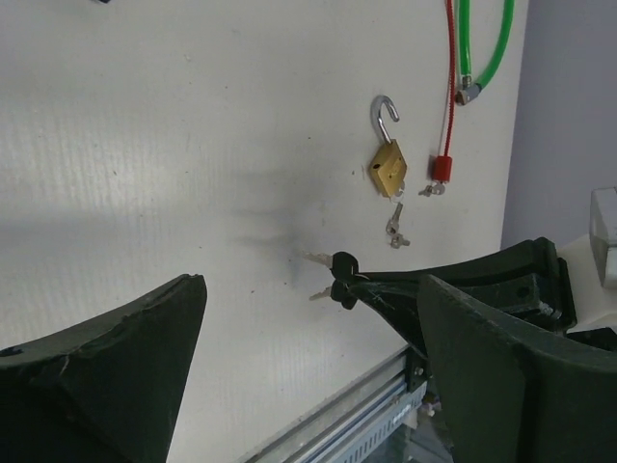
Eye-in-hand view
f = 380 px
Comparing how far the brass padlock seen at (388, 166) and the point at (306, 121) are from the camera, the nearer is the point at (306, 121).
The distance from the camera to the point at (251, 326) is 0.299 m.
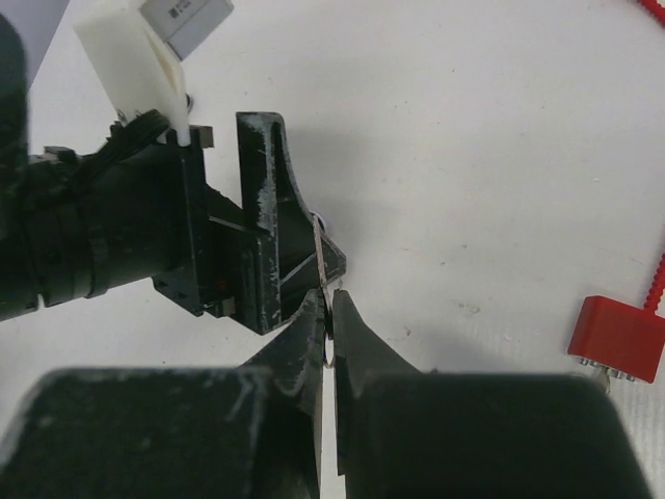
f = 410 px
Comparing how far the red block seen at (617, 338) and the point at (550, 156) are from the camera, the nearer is the red block seen at (617, 338).
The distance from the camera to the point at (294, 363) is 0.082 m.
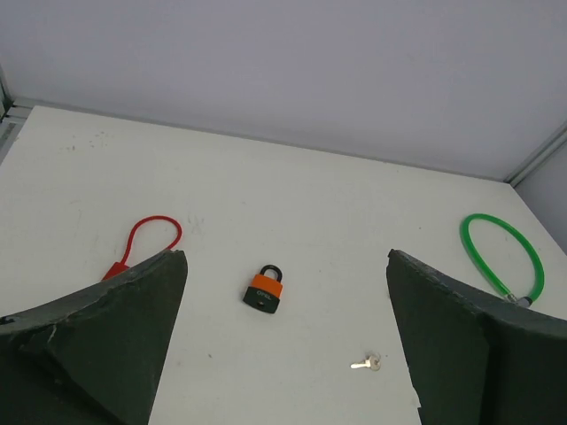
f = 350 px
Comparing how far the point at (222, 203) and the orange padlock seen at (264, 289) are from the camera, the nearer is the orange padlock seen at (264, 289).
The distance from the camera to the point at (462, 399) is 0.084 m.
